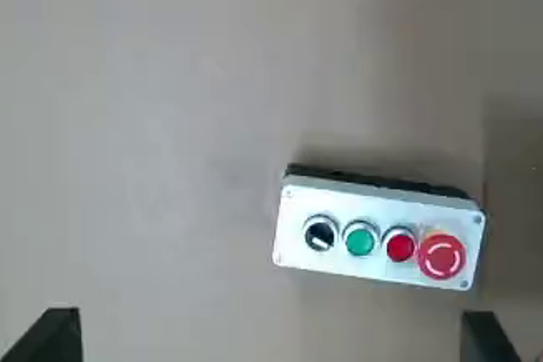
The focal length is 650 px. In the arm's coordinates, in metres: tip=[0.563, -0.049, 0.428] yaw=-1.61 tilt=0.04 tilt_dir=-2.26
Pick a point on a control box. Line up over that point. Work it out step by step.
Control box: at (377, 239)
Where the gripper would land: (295, 97)
Offset right in the image: about 0.067 m
Offset up in the image: about -0.109 m
Image right, in the arm's axes = (cos(yaw), sin(yaw)) = (cos(-1.61), sin(-1.61)) = (-0.039, -0.999)
Image up, in the arm's axes = (-sin(yaw), cos(yaw)) = (0.999, -0.039)
Move = offset right * image right + offset up * image up = 0.067 * (-0.039, -0.999) + (-0.109) * (0.999, -0.039) = (-0.112, -0.063) m
New position = tip + move = (0.563, -0.049) + (-0.112, -0.063) = (0.451, -0.112) m
Length of the move = sqrt((-0.112)^2 + (-0.063)^2) = 0.129 m
Lined up to begin with (within 0.02 m)? 0.129 >= 0.02, so no
